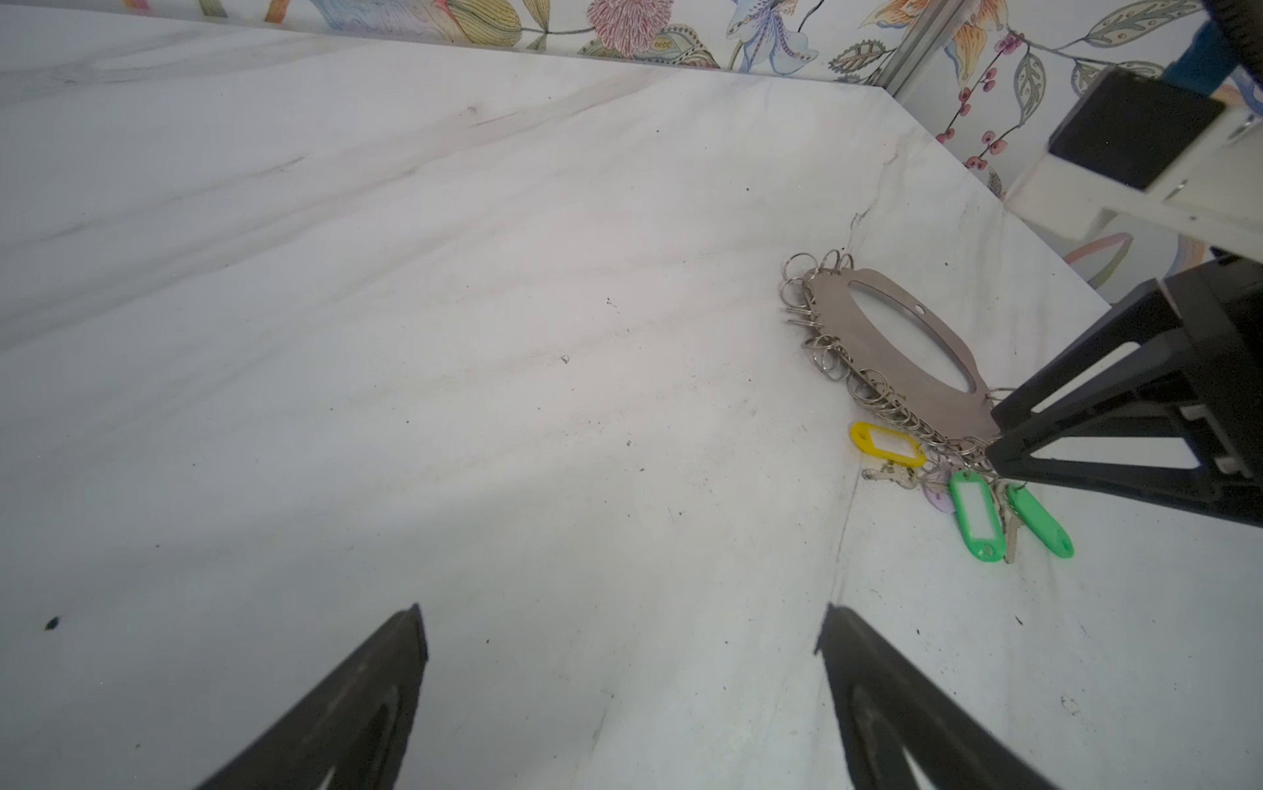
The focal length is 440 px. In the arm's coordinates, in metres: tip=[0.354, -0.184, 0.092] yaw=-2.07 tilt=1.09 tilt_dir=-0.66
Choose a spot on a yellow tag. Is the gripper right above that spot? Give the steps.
Yellow tag: at (875, 440)
Spot straight below the gripper: (552, 669)
Offset right in the picture: about 0.185 m
Offset up in the picture: about 0.112 m
Picture right, in the arm's axes = (cos(yaw), sin(yaw)) = (cos(-2.07), sin(-2.07)) = (-0.479, -0.878)
Picture up, in the arm's axes = (-sin(yaw), cos(yaw)) = (0.878, -0.479)
Move = offset right * picture right + offset up * picture up = 0.185 * (-0.479, -0.878) + 0.112 * (0.878, -0.479) = (0.010, -0.216) m
New position = tip + move = (0.354, -0.184) + (0.010, -0.216) = (0.364, -0.400) m
Length of the move = sqrt(0.010^2 + (-0.216)^2) = 0.216 m
Lined up (within 0.02 m)? 0.216 >= 0.02, so no
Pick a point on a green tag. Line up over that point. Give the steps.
Green tag: at (971, 492)
Spot straight below the gripper: (552, 669)
Offset right in the picture: about 0.243 m
Offset up in the picture: about 0.086 m
Picture right, in the arm's axes = (cos(yaw), sin(yaw)) = (cos(-2.07), sin(-2.07)) = (-0.479, -0.878)
Picture up, in the arm's axes = (-sin(yaw), cos(yaw)) = (0.878, -0.479)
Move = offset right * picture right + offset up * picture up = 0.243 * (-0.479, -0.878) + 0.086 * (0.878, -0.479) = (-0.041, -0.255) m
New position = tip + move = (0.354, -0.184) + (-0.041, -0.255) = (0.313, -0.439) m
Length of the move = sqrt((-0.041)^2 + (-0.255)^2) = 0.258 m
Lined up to begin with (within 0.02 m)? 0.258 >= 0.02, so no
